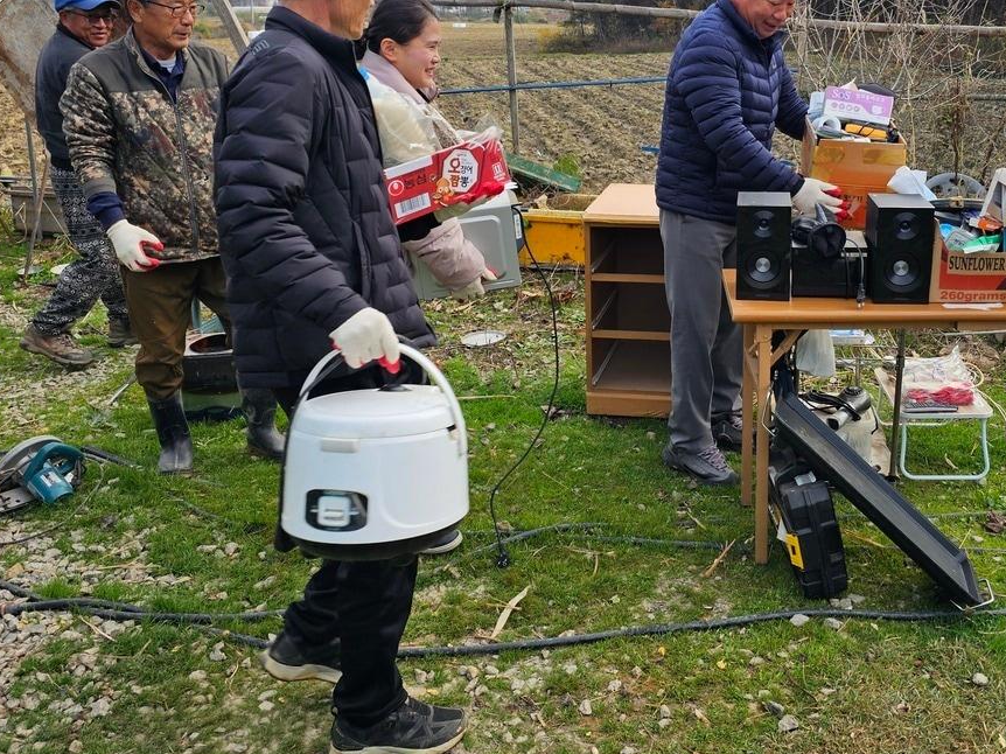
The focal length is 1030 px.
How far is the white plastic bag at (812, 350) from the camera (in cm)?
418.2
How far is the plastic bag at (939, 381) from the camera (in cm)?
386.5
